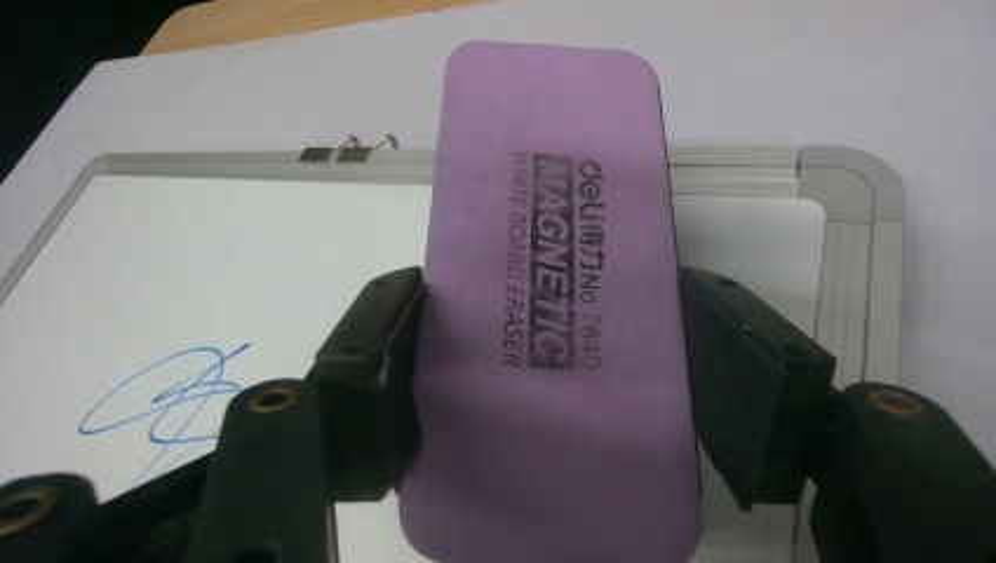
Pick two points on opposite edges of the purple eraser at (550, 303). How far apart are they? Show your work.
Physical size ≈ 4.4 cm
Opposite edges: (424, 303), (677, 303)
Size in pixels = 677 - 424 = 253 px
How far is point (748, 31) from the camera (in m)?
0.193
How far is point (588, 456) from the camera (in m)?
0.080
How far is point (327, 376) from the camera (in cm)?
6.8
